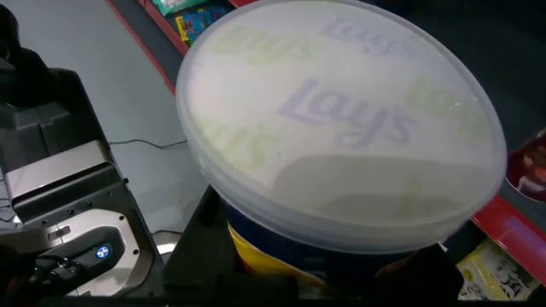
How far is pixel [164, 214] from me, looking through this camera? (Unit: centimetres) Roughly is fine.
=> 124
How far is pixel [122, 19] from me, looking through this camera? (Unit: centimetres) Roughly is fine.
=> 175
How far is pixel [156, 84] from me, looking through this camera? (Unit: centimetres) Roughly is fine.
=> 156
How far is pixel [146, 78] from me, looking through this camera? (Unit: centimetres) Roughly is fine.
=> 158
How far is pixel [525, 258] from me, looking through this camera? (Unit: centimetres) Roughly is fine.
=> 30
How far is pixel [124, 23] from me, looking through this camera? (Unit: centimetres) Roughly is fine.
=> 175
